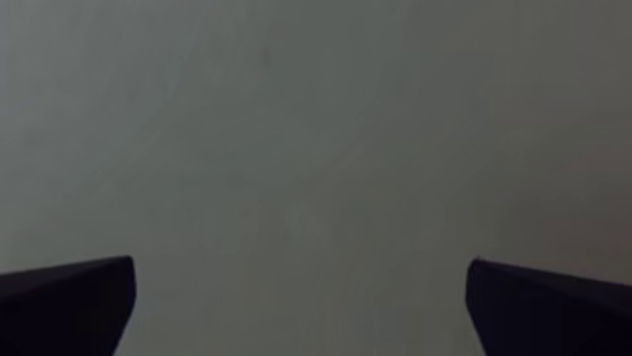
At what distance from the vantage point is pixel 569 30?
0.391m

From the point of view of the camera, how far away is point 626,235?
45.5cm

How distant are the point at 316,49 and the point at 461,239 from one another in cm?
18.9

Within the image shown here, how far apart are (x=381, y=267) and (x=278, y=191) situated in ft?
0.340

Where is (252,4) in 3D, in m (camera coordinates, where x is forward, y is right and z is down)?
(0.366, -0.043, -0.117)

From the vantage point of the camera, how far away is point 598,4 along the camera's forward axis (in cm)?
38.6

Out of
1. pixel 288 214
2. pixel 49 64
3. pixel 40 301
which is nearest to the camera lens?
pixel 40 301

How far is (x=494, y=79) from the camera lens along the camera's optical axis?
39.9cm

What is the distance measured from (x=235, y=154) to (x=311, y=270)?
0.360 ft

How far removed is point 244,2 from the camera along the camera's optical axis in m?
0.365

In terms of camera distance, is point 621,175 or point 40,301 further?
point 621,175

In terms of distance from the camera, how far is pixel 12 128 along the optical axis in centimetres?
37.6

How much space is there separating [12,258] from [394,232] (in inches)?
12.14

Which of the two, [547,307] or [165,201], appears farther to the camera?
[165,201]

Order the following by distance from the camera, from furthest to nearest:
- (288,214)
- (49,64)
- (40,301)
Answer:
(288,214), (49,64), (40,301)

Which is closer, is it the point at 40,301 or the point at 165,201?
the point at 40,301

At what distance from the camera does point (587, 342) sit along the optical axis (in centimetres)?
6.8

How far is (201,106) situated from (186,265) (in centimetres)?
12.5

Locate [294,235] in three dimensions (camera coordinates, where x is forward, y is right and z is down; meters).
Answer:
(0.426, -0.016, 0.044)

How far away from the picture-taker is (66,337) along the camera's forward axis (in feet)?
0.247

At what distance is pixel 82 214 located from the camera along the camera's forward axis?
1.325 ft

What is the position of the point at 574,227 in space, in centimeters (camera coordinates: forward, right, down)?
(44.7, 21.9, 4.6)
